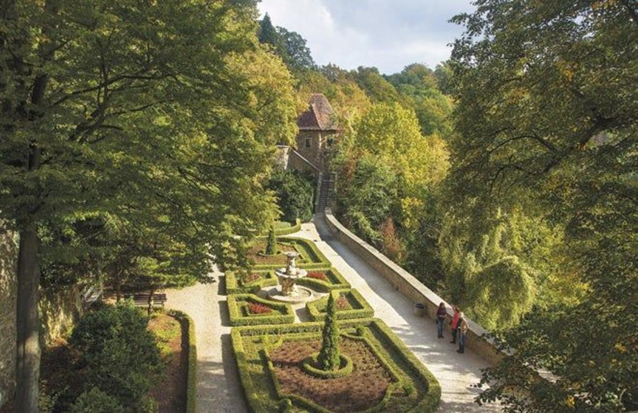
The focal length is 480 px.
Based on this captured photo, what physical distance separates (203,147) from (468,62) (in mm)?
5913

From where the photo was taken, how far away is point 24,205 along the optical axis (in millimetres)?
8125

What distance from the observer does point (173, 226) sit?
32.0 ft

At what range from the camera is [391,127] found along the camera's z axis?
37.0 metres

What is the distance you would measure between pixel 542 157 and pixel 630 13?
2.64 m

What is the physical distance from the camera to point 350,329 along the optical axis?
1655 cm

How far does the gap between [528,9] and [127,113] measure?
24.5 feet

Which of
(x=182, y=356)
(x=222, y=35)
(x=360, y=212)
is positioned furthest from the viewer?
(x=360, y=212)

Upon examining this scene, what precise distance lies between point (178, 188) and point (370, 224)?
24.3 meters

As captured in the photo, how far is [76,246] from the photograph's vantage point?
959cm

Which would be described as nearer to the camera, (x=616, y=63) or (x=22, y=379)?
(x=616, y=63)

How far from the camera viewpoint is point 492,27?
9.59m

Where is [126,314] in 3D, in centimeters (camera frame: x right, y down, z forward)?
(-487, 273, 1218)

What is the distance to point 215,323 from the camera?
55.2ft

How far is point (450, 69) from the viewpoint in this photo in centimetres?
1089

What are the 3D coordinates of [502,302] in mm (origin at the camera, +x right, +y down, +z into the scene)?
(6435, 3353, 16891)

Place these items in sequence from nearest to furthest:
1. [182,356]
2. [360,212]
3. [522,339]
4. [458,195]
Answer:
1. [522,339]
2. [458,195]
3. [182,356]
4. [360,212]

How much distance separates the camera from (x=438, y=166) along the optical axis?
1346 inches

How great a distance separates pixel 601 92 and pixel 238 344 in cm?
1159

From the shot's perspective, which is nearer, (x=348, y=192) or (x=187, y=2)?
(x=187, y=2)

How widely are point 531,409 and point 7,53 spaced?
972 cm

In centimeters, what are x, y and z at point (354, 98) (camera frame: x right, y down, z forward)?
(417, -1258, 5591)

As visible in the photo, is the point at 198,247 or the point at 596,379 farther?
the point at 198,247
